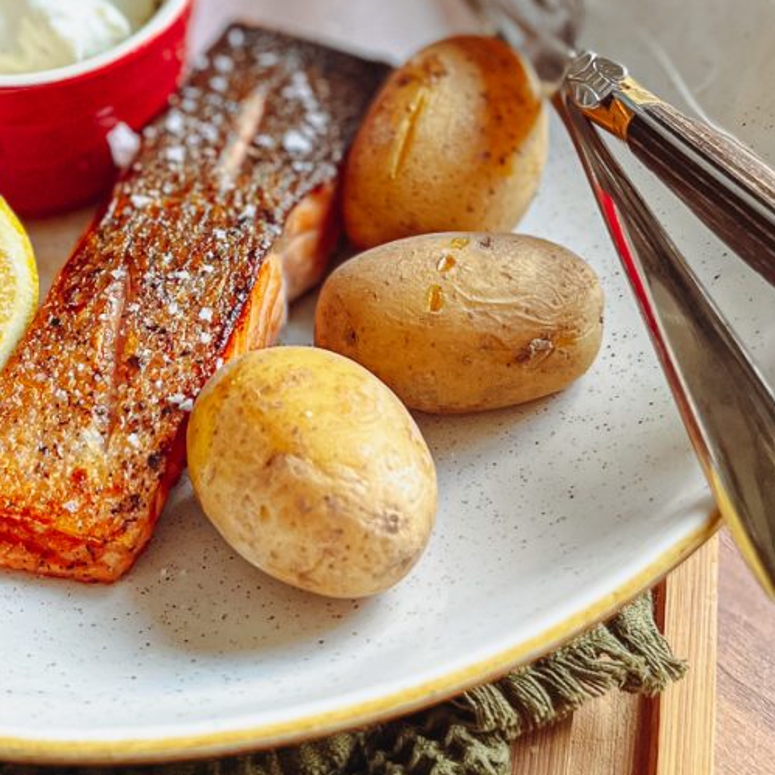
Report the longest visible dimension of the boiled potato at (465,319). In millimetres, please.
~55 millimetres.
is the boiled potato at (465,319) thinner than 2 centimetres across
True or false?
False.
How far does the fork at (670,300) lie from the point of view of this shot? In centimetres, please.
~41.1 centimetres.
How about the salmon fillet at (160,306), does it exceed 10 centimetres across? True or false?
False.
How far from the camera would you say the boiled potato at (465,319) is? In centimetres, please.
~41.5 centimetres.
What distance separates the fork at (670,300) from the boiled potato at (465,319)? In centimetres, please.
~3.9 centimetres.
